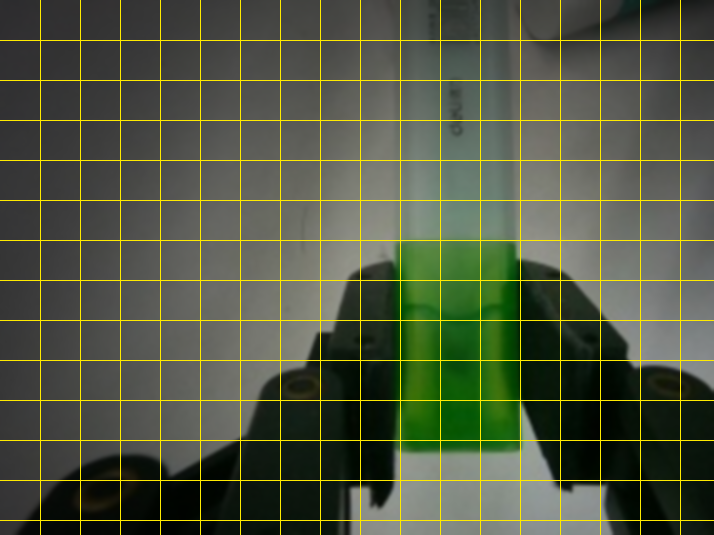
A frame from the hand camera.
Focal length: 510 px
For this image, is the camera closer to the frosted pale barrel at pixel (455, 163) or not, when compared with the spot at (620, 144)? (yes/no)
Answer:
Yes.
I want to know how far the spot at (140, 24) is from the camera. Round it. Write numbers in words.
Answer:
Eighteen centimetres.
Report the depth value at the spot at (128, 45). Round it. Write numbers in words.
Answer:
Seventeen centimetres.
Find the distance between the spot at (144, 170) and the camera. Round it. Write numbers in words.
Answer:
Seventeen centimetres.
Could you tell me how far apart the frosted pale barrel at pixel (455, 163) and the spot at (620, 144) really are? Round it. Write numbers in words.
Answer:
Twelve centimetres.
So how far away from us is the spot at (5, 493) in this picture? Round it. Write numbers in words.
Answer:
Fifteen centimetres.
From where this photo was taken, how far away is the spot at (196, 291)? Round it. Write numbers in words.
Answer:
Sixteen centimetres.
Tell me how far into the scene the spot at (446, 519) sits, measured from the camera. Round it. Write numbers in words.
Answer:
Sixteen centimetres.
